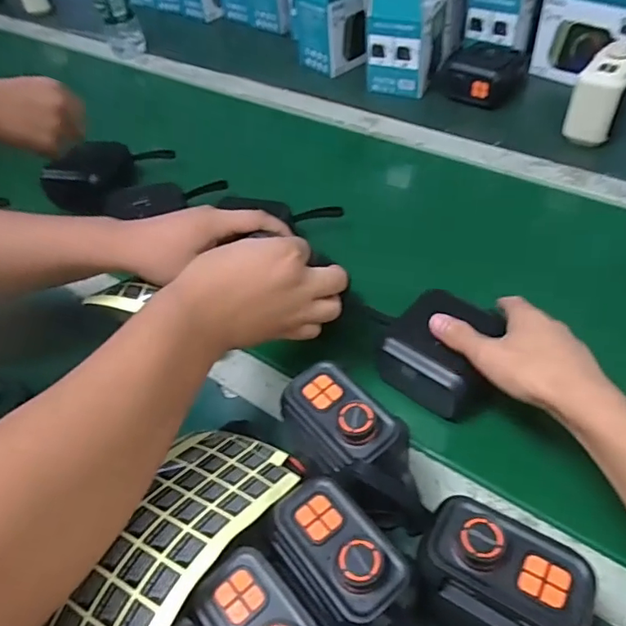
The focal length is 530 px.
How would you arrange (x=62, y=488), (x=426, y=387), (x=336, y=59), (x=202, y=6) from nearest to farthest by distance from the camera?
(x=62, y=488) → (x=426, y=387) → (x=336, y=59) → (x=202, y=6)

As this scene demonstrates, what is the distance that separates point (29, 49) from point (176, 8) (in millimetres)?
523

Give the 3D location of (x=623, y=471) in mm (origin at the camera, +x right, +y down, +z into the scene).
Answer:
(171, 87, 290)

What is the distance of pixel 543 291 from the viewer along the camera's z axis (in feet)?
2.669

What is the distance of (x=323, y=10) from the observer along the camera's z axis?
80.5 cm

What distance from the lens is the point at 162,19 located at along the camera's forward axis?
110.9cm

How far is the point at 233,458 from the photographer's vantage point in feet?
1.160

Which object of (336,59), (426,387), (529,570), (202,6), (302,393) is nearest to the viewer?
(529,570)

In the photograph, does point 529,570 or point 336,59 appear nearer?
point 529,570

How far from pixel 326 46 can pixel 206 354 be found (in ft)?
2.238

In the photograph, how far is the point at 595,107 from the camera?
644 mm

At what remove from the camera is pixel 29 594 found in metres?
0.215

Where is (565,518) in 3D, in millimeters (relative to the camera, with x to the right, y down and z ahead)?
(200, 163, 417)

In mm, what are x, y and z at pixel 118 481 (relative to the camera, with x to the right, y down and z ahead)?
(-93, 81, 254)

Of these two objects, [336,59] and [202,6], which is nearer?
[336,59]

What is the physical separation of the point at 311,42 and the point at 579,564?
82.7 centimetres

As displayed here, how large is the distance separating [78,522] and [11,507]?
0.030m

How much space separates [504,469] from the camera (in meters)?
0.440

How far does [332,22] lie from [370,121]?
7.02 inches

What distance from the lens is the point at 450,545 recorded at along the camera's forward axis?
11.26 inches

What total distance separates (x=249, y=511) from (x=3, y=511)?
13.5cm

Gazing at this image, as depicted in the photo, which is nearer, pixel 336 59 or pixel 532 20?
pixel 532 20

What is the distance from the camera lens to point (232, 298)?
1.171 ft
